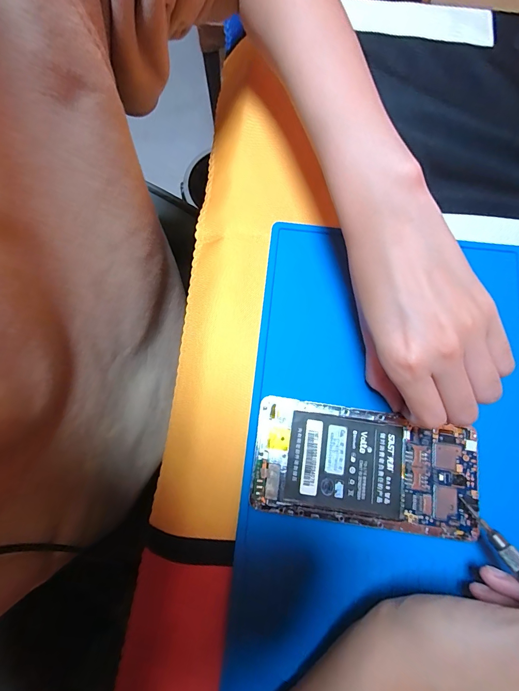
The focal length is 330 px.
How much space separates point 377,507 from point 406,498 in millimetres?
18

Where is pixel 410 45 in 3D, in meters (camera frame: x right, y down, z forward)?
(0.143, -0.284, 0.309)

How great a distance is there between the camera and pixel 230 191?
27.3 cm

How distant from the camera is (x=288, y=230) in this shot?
0.835 feet

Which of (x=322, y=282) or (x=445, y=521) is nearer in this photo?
(x=445, y=521)

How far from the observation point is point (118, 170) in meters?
0.232

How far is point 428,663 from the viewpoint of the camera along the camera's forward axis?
143mm

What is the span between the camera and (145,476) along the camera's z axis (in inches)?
14.22

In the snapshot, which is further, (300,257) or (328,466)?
(300,257)

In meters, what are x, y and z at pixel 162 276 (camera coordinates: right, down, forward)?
(-0.095, -0.068, 0.321)

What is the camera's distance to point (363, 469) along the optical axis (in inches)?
8.26

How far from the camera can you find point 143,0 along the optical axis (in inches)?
7.23

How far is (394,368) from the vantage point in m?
0.169

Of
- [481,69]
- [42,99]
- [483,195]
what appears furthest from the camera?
[481,69]

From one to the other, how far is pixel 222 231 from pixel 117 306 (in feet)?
0.415

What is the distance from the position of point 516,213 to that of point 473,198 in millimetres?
35

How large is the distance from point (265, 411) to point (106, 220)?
0.626 ft

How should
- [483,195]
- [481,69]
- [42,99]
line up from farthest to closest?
[481,69], [483,195], [42,99]

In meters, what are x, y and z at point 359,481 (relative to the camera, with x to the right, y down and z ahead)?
(0.063, 0.086, 0.208)

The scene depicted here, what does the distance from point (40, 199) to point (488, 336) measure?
11.45 inches

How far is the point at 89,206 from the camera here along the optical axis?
244 millimetres

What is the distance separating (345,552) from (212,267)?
216mm

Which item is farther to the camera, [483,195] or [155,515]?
[483,195]
